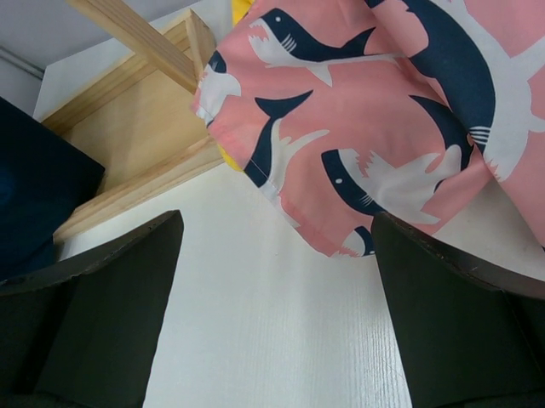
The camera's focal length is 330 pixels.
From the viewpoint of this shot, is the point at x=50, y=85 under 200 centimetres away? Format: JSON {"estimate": true}
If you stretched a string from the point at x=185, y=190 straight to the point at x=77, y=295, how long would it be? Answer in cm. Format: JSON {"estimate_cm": 45.1}
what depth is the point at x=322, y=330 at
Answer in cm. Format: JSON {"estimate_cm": 35.7}
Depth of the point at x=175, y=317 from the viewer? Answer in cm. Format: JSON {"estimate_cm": 45.1}
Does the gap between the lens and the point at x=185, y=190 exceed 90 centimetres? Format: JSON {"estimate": false}
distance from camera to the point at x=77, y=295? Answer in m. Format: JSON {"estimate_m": 0.076}
